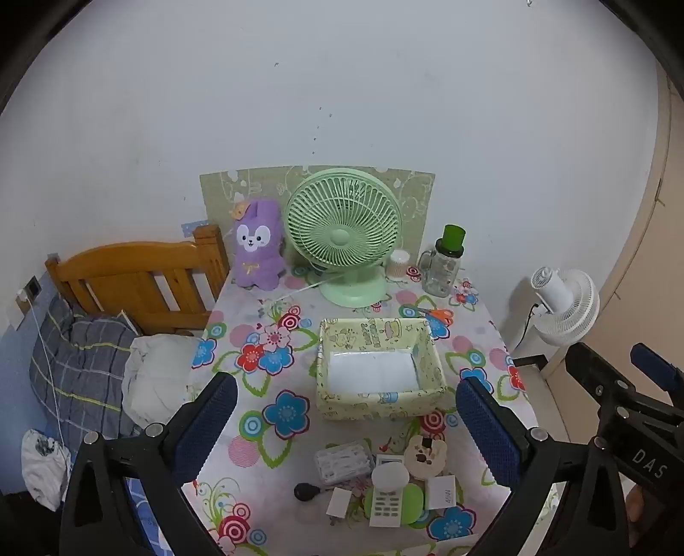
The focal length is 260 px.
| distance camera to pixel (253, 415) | 41.1 centimeters. |
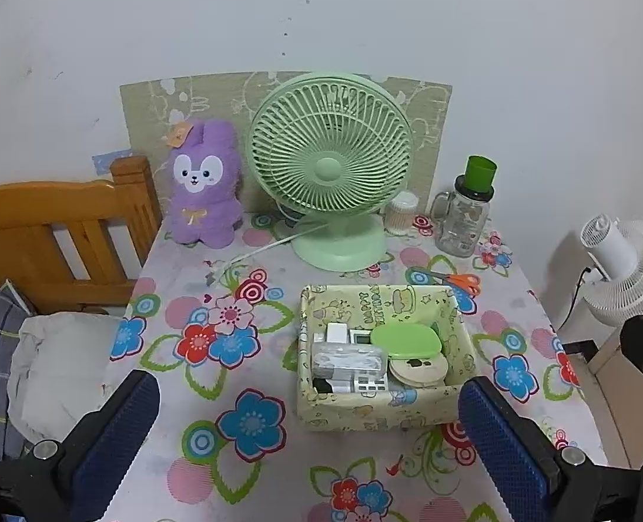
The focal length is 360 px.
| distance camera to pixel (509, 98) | 58.5 centimeters. |
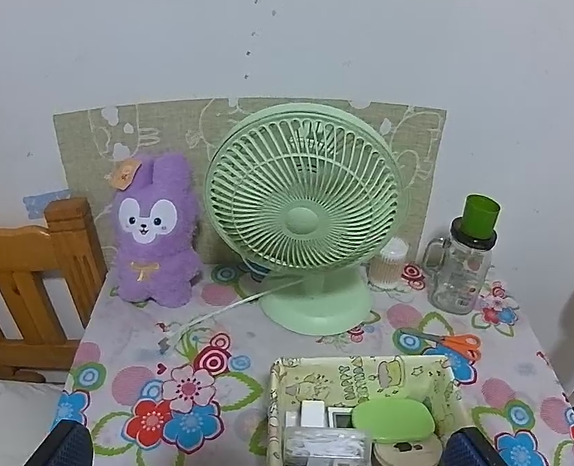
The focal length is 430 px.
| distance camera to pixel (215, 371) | 52.5 centimeters. |
